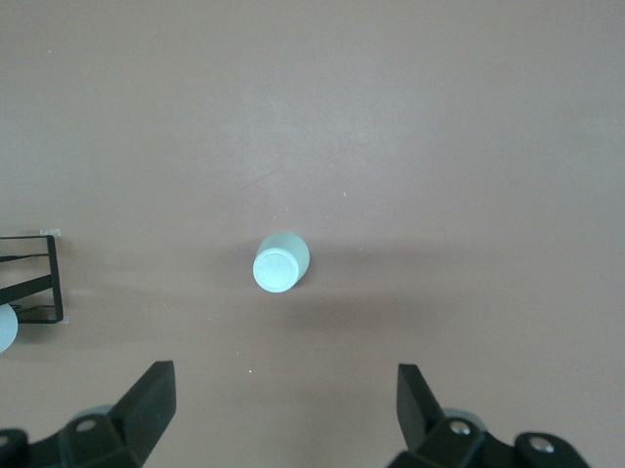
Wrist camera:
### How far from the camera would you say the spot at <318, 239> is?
About 53.8 centimetres

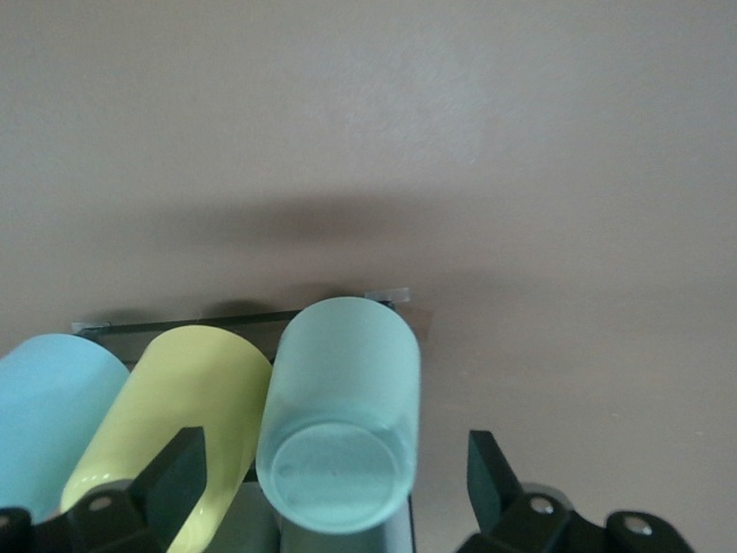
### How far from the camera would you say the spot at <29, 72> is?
About 27.0 centimetres

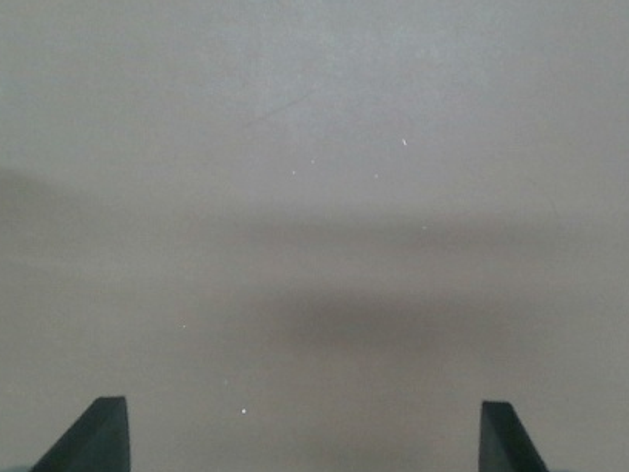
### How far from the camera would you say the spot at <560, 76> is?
About 50.4 centimetres

